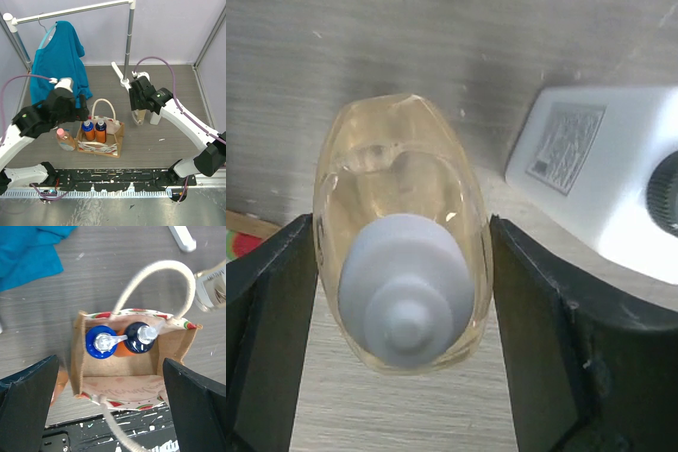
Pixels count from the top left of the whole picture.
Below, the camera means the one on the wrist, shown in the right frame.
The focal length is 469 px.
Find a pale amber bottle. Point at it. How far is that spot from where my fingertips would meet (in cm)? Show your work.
Where the fingertips would meet: pixel (404, 227), depth ≈ 14.9 cm
Pale amber bottle: pixel (399, 238), depth ≈ 11.2 cm
Ahead = object depth - fingertip depth = 11.2 - 14.9 = -3.7 cm
Right of the fingertips ≈ -0.1 cm
Down from the fingertips ≈ -0.2 cm
Total distance = √(ahead² + right² + down²) = √((-3.7)² + (-0.1)² + (-0.2)²) = 3.7 cm
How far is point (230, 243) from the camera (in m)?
0.308
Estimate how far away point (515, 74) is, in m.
0.330
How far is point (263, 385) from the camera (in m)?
0.093
